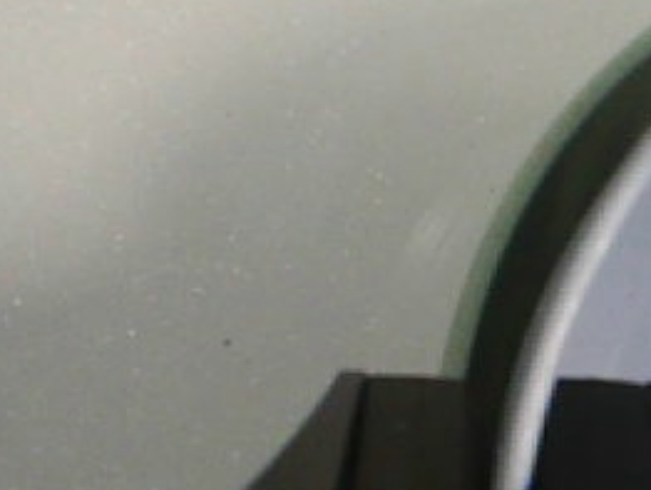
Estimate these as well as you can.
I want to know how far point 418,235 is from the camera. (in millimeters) Roughly 198 mm
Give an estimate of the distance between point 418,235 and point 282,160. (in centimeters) Roughly 2.5 cm
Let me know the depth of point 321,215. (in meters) Roughly 0.198 m
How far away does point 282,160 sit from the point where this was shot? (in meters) Roughly 0.199 m
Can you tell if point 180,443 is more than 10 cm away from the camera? Yes
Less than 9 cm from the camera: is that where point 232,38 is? No
